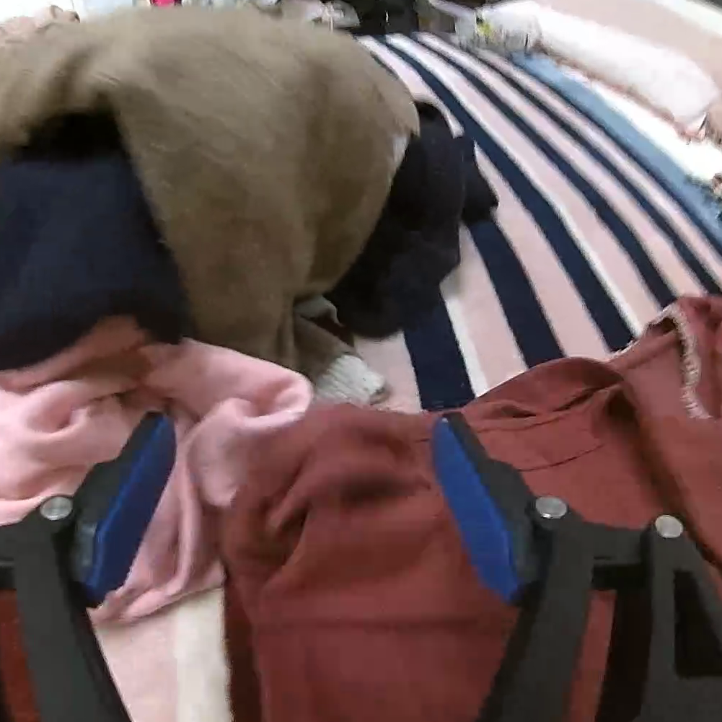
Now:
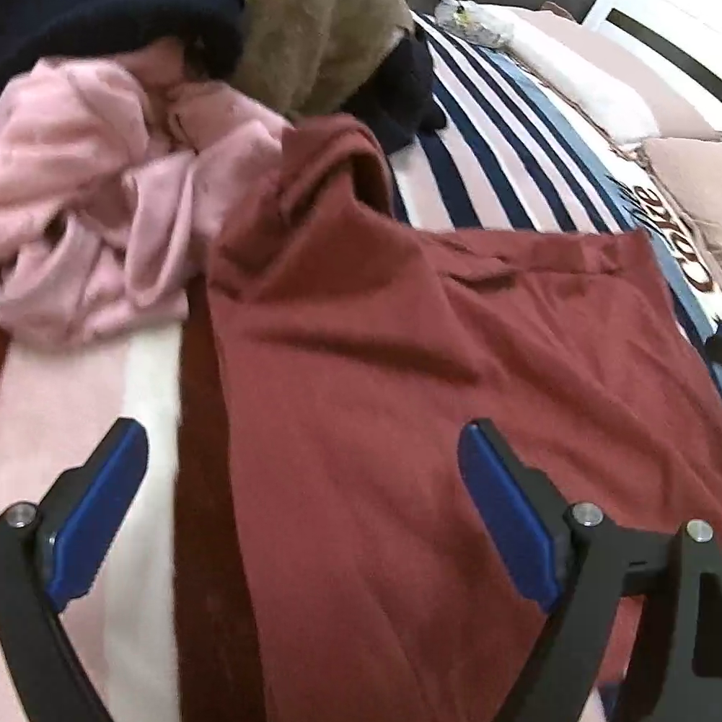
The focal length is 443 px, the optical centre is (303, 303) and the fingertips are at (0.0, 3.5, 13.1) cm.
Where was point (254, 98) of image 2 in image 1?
[227, 347]
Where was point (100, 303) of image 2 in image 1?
[133, 594]
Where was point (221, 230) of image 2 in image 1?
[230, 507]
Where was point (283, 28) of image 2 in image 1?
[229, 252]
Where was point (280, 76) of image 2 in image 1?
[255, 299]
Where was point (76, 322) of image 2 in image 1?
[117, 609]
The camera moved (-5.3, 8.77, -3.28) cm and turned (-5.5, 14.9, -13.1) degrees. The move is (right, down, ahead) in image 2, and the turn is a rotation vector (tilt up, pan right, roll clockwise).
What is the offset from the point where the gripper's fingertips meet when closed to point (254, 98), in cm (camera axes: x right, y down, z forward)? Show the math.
Match in image 1: (227, 347)
Lens distortion: too large to triangulate
Estimated depth: about 20.7 cm
Right of the camera: about -2.5 cm
Down from the camera: about -10.4 cm
From the fingertips = (right, down, depth) - fingertips = (-2.5, -10.4, 20.7) - (0.0, 3.5, 13.1) = (-2.5, -13.9, 7.6) cm
If I closed now, would that point be between the fingertips? no
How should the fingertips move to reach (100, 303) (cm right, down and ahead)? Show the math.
Match in image 1: (133, 594)
Lens distortion: too large to triangulate
Estimated depth: about 16.7 cm
Right of the camera: about -8.3 cm
Down from the camera: about 0.0 cm
From the fingertips = (right, down, depth) - fingertips = (-8.3, 0.0, 16.7) - (0.0, 3.5, 13.1) = (-8.3, -3.5, 3.6) cm
If I closed now, would that point be between the fingertips? no
